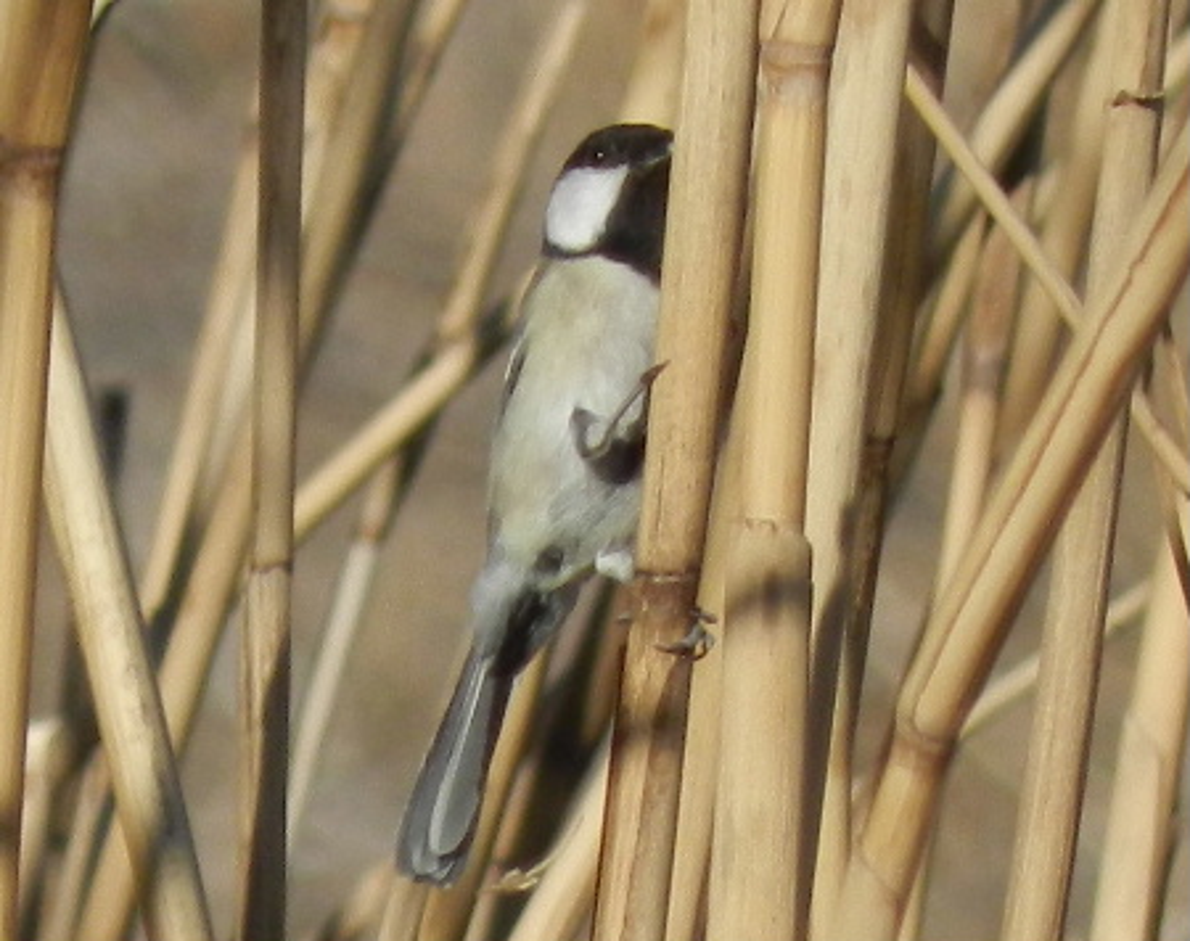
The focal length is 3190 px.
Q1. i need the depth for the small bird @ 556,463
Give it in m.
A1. 0.568 m.

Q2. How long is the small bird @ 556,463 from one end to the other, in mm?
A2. 140 mm.

